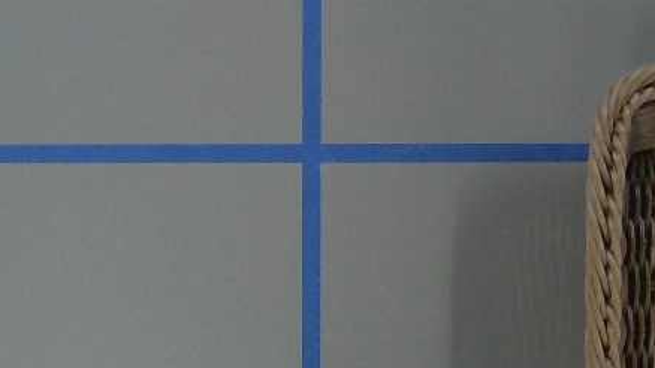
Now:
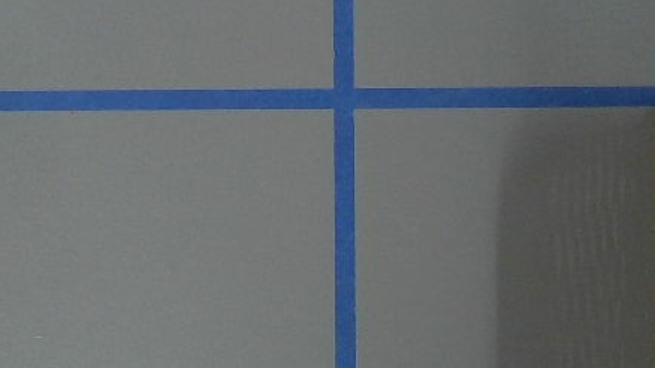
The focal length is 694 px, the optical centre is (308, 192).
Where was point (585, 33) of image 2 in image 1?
[535, 94]
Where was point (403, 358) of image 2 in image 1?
out of view
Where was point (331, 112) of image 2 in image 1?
[299, 166]
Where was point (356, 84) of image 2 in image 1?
[323, 140]
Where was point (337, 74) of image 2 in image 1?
[305, 131]
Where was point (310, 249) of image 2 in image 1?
[279, 291]
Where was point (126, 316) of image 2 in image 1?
[110, 350]
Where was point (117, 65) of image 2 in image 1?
[104, 120]
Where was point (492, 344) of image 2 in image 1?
out of view
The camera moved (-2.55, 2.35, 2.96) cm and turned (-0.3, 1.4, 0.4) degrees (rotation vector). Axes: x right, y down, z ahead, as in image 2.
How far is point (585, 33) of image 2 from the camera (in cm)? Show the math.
Same point in image 1: (535, 94)
Lens distortion: small
With the camera's turn undone = (535, 94) rotated by (0.3, -1.4, -0.4) degrees = (516, 90)
Shift in x = 516 - 585 = -69 px
Pixels from centre = 516 - 308 = 208 px
Depth = (focal length · move right - pixels from centre · move ahead) / shift = (694 · (-2.55) - 208 · 2.96) / (-69) = (-1769.7 - 615.68) / (-69) = -2385.38 / (-69) = 34.6 cm
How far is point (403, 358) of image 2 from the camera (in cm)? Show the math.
Same point in image 1: out of view, so can't triangulate
Estimated depth ≈ 34.8 cm
